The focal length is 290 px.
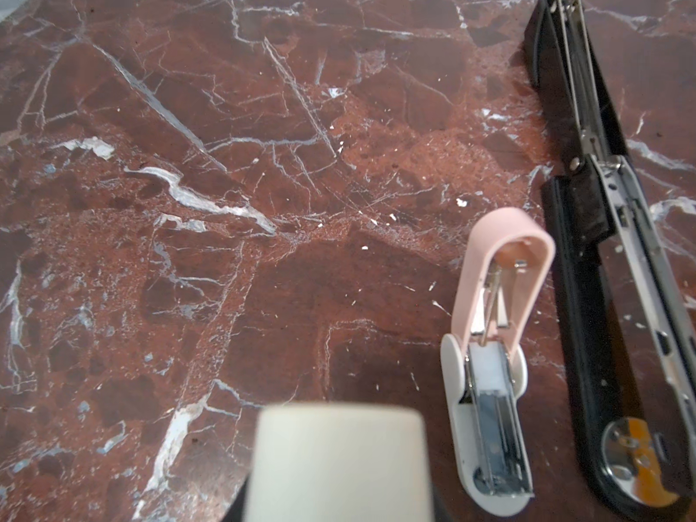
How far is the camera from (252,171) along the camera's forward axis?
199 mm

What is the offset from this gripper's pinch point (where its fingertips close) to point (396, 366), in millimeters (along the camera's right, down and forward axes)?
(30, -2, 55)

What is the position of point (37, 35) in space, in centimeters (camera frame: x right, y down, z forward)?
(-30.4, -20.8, 27.4)

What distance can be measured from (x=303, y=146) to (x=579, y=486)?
0.222 metres

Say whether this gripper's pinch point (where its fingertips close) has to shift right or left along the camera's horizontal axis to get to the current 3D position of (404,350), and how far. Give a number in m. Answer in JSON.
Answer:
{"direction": "right", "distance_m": 0.034}

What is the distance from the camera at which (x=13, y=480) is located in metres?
0.135

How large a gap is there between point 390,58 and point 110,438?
29.2 cm

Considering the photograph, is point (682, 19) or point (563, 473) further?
point (682, 19)

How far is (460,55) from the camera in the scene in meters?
0.231

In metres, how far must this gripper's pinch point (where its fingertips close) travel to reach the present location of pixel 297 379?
0.058

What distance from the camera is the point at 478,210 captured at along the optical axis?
0.180 metres

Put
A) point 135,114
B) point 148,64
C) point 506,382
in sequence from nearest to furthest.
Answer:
point 506,382 < point 135,114 < point 148,64

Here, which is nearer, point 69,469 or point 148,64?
point 69,469

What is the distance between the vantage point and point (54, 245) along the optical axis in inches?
7.22

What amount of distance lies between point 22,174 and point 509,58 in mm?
372

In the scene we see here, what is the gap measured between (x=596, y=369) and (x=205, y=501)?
0.184 m

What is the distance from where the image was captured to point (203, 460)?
13.5 centimetres

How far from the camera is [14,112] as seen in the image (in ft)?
0.767

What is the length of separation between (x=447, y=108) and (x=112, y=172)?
24.3 cm

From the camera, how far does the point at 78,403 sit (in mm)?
147

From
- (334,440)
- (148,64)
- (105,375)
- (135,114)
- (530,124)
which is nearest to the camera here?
(334,440)

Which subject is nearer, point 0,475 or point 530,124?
point 0,475

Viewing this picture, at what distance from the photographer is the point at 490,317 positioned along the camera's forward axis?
0.401 ft

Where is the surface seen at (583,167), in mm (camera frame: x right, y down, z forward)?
(120, -45, 157)

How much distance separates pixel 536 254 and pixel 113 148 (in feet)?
0.901

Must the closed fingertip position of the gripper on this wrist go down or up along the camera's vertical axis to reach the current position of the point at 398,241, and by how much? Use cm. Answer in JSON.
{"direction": "up", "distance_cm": 6.2}

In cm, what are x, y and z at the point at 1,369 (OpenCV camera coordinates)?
(-19.5, 5.7, 15.5)
